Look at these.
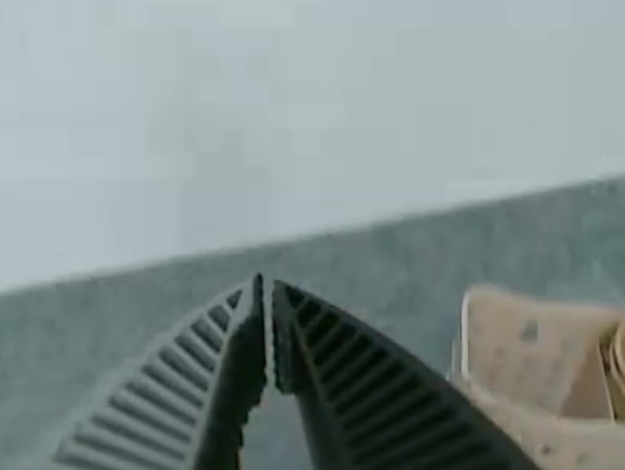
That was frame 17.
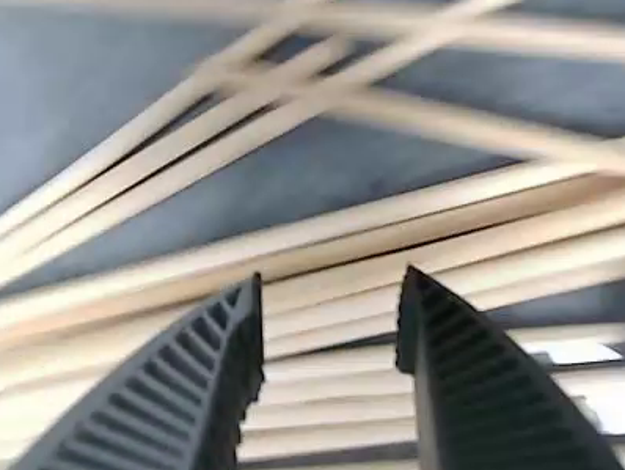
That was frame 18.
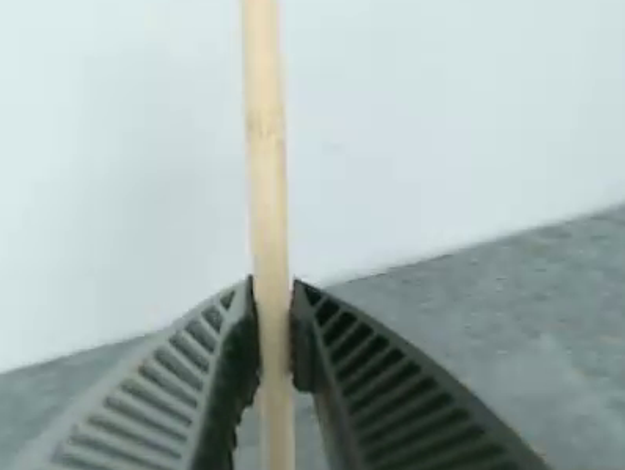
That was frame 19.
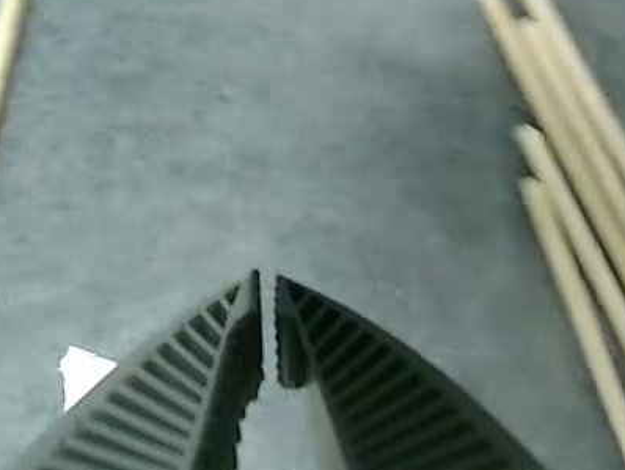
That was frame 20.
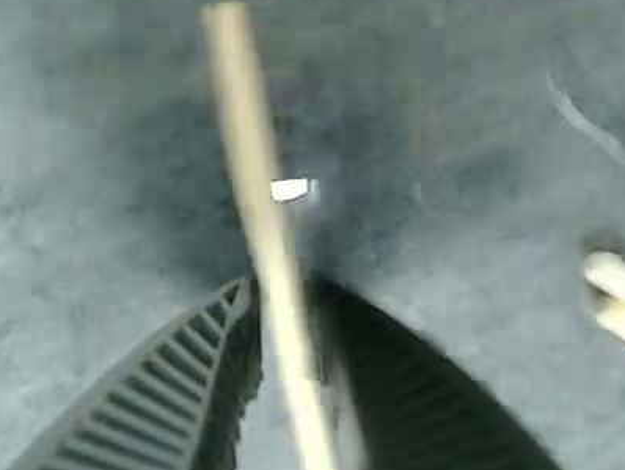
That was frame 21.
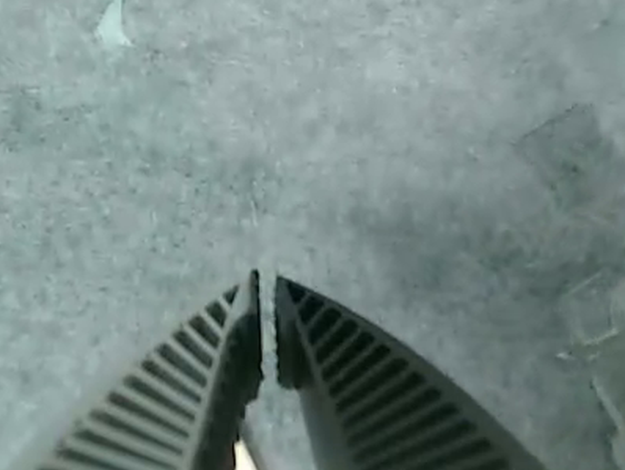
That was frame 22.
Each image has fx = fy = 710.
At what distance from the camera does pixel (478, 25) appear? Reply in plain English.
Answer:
Somewhere near 218 mm.
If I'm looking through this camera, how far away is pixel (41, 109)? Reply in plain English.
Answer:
The depth is 216 mm.
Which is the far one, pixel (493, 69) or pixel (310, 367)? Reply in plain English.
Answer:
My answer is pixel (493, 69).
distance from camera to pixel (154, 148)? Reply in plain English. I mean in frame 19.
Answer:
That's 417 mm.
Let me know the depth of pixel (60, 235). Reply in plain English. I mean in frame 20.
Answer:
Around 204 mm.
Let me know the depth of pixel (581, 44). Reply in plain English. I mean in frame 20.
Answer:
I'd say 195 mm.
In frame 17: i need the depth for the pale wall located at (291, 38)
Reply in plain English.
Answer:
It's roughly 478 mm from the lens.
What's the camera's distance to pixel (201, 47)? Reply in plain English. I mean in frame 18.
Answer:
I'd say 167 mm.
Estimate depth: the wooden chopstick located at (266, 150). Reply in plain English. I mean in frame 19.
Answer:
Approximately 119 mm.
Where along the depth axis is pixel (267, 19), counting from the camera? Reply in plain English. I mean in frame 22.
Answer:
The depth is 219 mm.
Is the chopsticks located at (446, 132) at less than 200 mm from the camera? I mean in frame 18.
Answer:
Yes.
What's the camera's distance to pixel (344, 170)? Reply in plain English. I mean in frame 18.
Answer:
It's 166 mm away.
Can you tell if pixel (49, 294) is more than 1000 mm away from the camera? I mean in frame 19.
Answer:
No.
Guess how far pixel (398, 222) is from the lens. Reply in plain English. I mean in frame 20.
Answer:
Depth: 201 mm.
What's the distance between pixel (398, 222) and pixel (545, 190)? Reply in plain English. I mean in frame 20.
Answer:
Roughly 42 mm.
